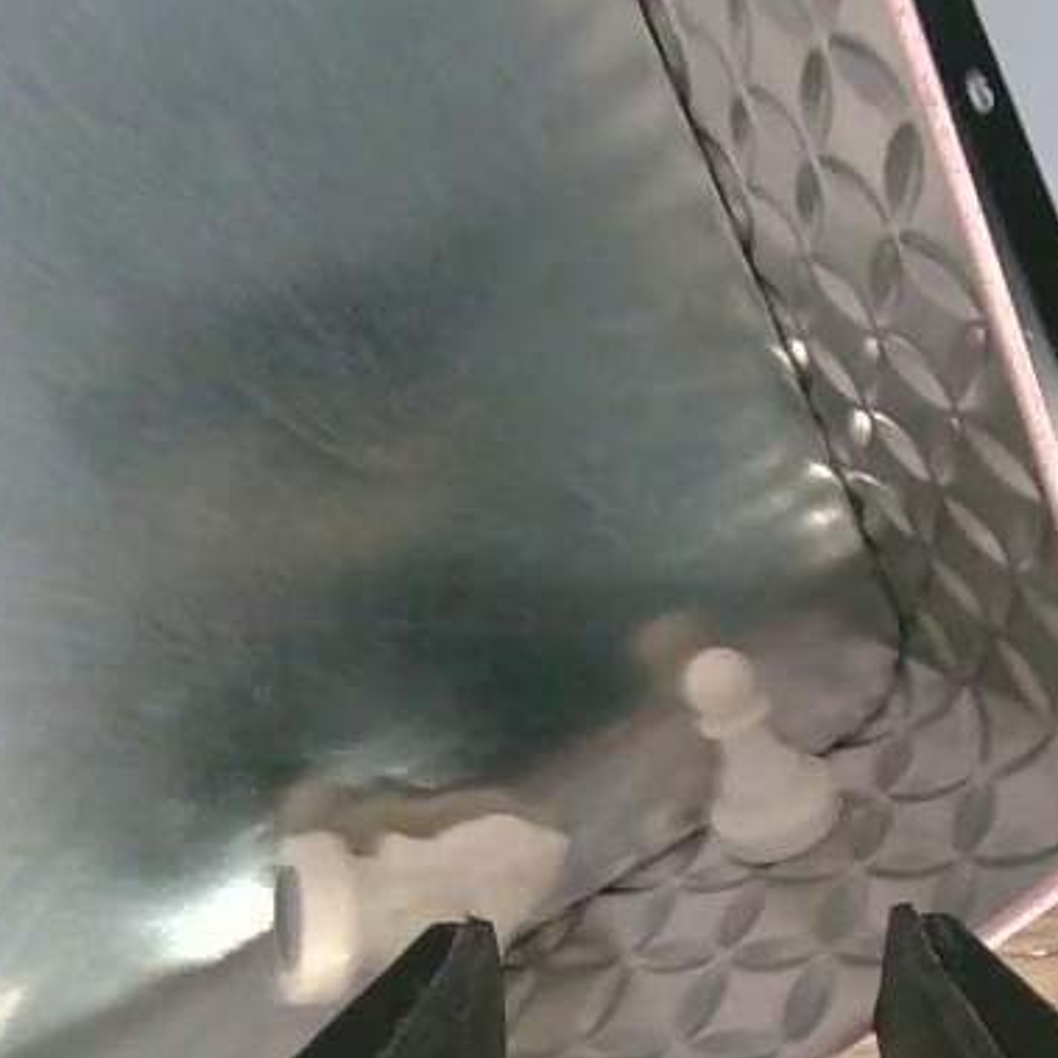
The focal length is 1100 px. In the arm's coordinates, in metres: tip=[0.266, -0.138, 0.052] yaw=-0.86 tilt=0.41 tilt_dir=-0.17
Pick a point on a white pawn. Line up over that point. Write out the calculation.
White pawn: pixel (777, 805)
Where the gripper would land: (581, 809)
Error right in the image ~ 0.021 m
Error up in the image ~ 0.002 m
Image right, in the arm's axes = (cos(yaw), sin(yaw)) = (cos(-0.86), sin(-0.86)) = (0.652, -0.758)
Image up, in the arm's axes = (-sin(yaw), cos(yaw)) = (0.758, 0.652)
Move = error right * image right + error up * image up = 0.021 * (0.652, -0.758) + 0.002 * (0.758, 0.652) = (0.015, -0.015) m
New position = tip + move = (0.266, -0.138) + (0.015, -0.015) = (0.281, -0.153) m
Distance to move = sqrt(0.015**2 + (-0.015)**2) = 0.021 m
Lined up before moving (within 0.02 m)? 0.021 >= 0.02, so no
